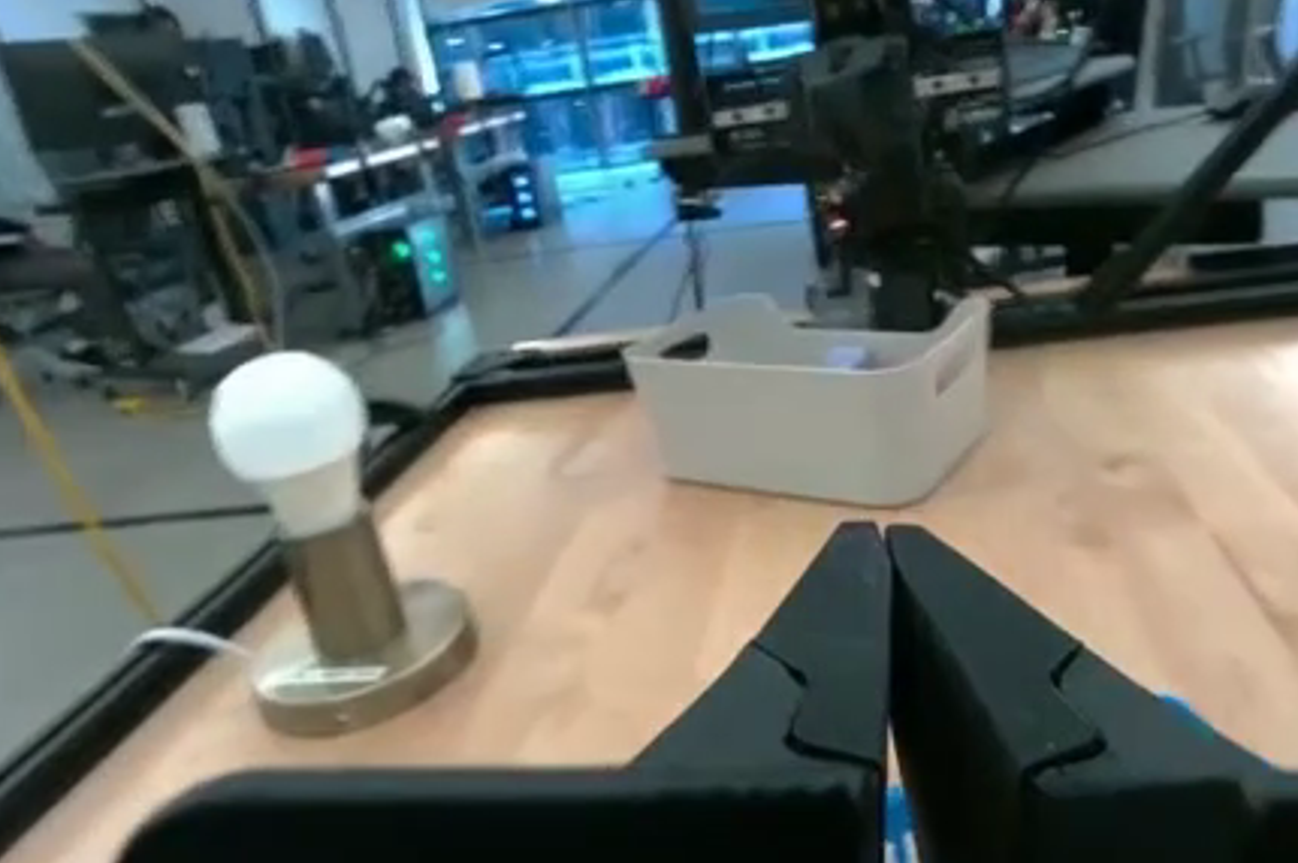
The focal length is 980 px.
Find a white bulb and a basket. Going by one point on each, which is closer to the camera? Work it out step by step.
White bulb: at (285, 411), depth ≈ 39.8 cm
Basket: at (810, 411), depth ≈ 52.9 cm
Comparison: 39.8 < 52.9
Closer to the camera: white bulb
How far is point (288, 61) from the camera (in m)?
4.684
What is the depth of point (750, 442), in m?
0.563
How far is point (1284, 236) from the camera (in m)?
0.909
